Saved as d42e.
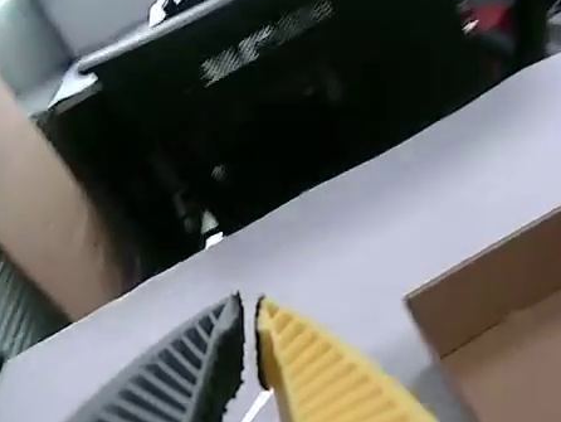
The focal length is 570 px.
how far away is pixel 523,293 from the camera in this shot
31.6 cm
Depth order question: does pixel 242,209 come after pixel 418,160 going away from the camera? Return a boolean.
true
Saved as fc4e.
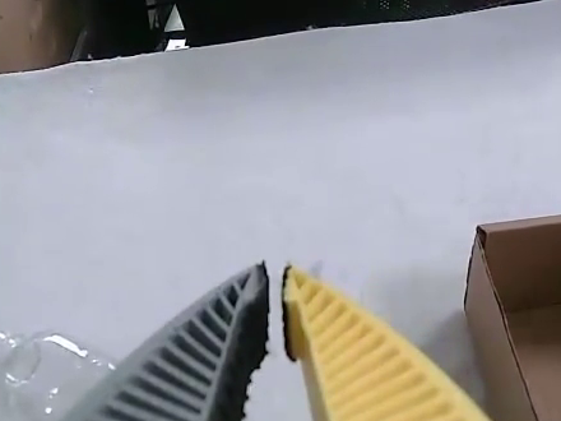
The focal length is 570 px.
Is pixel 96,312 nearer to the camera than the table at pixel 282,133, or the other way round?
pixel 96,312
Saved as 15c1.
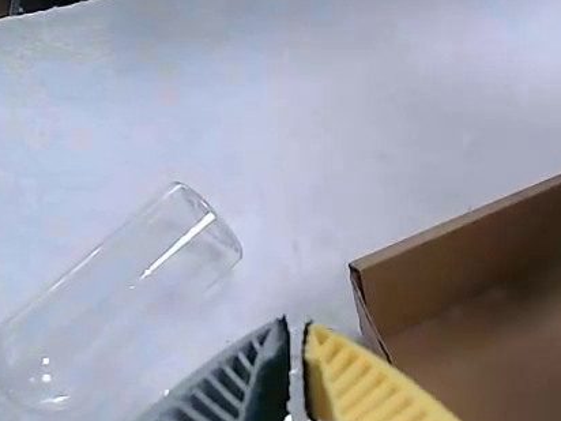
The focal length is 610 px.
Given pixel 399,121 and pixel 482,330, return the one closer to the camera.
pixel 482,330
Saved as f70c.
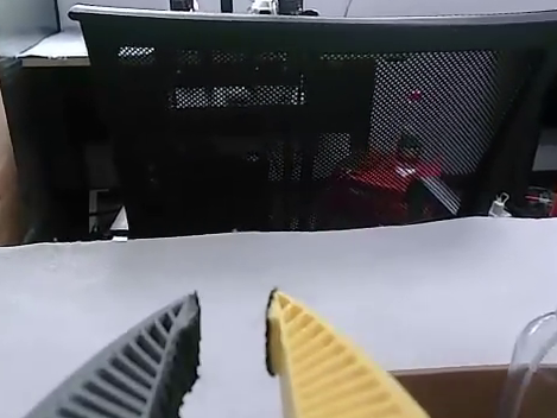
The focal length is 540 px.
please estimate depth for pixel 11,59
171.4 cm
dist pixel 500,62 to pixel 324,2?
195.4 cm
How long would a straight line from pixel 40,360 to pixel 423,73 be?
46.2 cm
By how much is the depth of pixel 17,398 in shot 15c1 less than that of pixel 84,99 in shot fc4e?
17.5 cm
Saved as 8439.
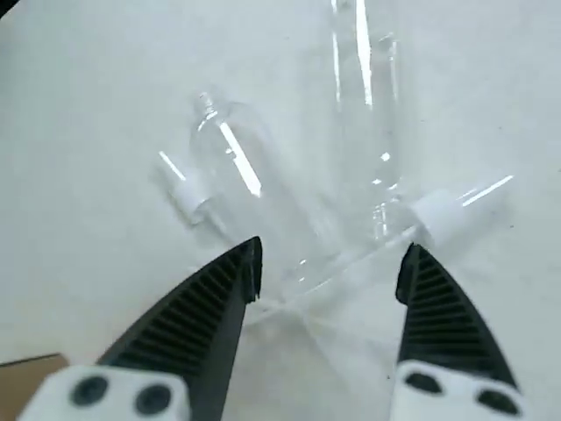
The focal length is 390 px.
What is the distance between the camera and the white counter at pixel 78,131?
28.2 cm
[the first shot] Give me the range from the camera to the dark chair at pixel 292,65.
58.0 cm
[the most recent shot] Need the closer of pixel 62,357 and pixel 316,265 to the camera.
pixel 316,265
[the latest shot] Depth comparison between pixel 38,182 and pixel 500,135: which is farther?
pixel 38,182
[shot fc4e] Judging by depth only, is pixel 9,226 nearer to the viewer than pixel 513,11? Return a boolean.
true
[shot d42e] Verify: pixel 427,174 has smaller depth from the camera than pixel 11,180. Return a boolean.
true
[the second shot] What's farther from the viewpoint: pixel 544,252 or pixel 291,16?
pixel 291,16
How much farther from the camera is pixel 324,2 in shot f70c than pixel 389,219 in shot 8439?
217.5 cm
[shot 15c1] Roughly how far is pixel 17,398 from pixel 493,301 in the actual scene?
18.7 cm
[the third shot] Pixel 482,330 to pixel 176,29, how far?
26.0 cm
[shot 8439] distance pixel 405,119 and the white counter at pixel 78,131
22.2 cm
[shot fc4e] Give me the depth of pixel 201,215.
31.7 cm
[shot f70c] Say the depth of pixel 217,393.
31.5 cm
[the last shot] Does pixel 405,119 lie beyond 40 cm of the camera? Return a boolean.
false
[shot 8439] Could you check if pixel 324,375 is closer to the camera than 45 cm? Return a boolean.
true
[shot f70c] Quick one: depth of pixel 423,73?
58.3 cm
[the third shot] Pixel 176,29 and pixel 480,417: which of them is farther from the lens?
pixel 176,29
